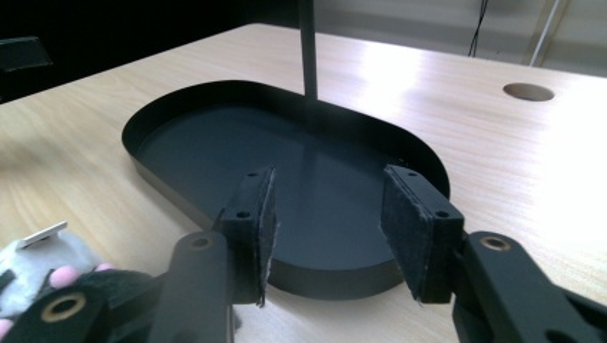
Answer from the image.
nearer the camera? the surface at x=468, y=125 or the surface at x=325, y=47 The surface at x=468, y=125.
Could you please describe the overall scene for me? A black two-fingered gripper reaches over a light wooden table towards an empty dark tray with rounded ends and an upright post at its back edge. At the lower left there is a partly visible grey and dark object with pink, rounded parts. A round hole can be seen in the tabletop on the right, and bright light reflects off the surface.
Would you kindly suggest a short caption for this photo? Gripper facing an empty black tray
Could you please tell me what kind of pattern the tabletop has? Light wood grain
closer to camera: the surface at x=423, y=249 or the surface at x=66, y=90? The surface at x=423, y=249.
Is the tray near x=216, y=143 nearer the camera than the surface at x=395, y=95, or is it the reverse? The tray near x=216, y=143.
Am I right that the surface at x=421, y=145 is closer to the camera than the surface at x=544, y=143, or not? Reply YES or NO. YES.
